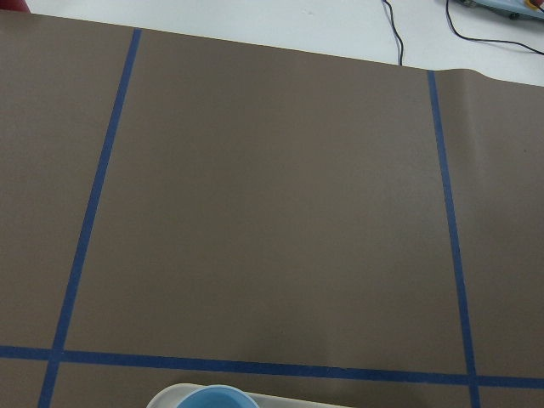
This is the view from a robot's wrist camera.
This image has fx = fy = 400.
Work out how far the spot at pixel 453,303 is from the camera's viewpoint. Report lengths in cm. 42.4 centimetres
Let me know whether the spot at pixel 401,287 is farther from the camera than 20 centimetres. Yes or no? yes
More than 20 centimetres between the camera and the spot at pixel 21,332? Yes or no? yes
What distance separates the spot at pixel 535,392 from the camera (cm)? 39.9 centimetres
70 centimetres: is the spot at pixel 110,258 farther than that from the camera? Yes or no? no
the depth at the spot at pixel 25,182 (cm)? 41.3 centimetres
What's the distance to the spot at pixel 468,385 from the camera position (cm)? 39.3 centimetres
